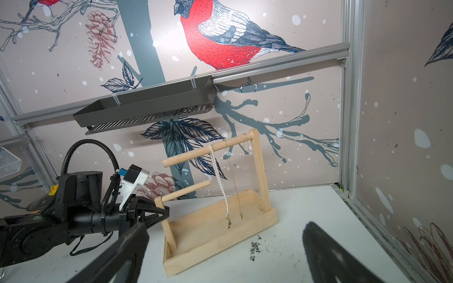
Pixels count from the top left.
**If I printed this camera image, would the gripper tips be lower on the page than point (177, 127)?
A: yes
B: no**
A

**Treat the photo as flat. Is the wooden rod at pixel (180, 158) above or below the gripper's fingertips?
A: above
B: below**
A

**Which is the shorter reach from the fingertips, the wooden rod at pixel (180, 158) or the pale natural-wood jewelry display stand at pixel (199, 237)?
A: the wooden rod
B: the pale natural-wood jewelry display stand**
A

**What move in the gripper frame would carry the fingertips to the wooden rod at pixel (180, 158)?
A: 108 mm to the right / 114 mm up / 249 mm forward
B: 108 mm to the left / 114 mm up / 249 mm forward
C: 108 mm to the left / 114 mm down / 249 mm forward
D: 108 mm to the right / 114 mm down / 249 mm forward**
C

